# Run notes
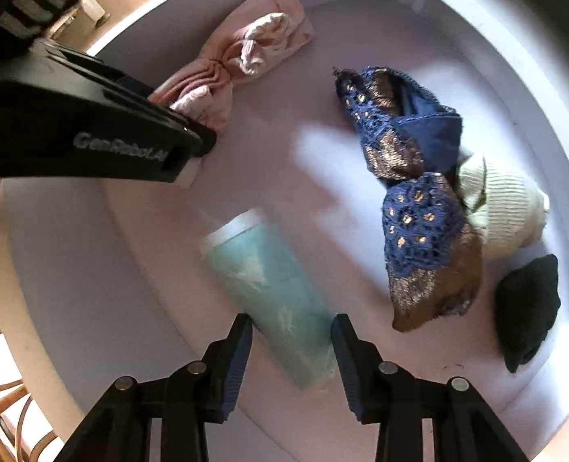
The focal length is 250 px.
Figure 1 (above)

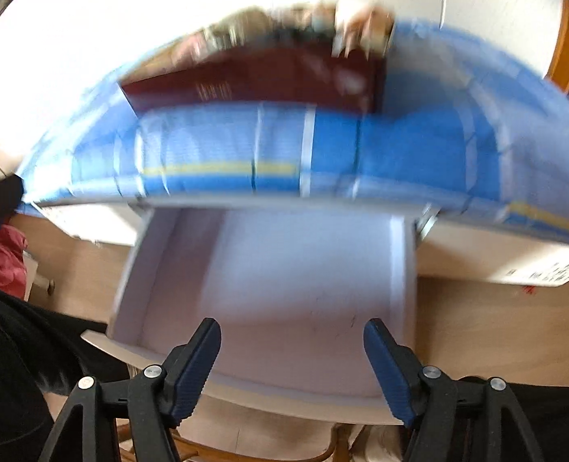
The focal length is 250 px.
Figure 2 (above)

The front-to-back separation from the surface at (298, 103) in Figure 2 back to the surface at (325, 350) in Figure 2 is 5.8 inches.
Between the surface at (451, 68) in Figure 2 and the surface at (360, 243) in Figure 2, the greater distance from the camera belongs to the surface at (360, 243) in Figure 2.
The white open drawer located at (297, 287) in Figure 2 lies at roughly 14.7 inches from the camera.
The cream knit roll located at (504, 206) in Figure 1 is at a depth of 3.9 inches.
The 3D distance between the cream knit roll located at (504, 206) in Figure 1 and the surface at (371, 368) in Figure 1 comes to 4.6 inches.
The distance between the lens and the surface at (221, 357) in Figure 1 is 3.0 inches.
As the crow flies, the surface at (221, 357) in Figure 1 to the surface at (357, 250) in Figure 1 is 4.0 inches.
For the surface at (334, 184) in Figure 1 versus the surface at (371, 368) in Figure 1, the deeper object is the surface at (334, 184) in Figure 1.
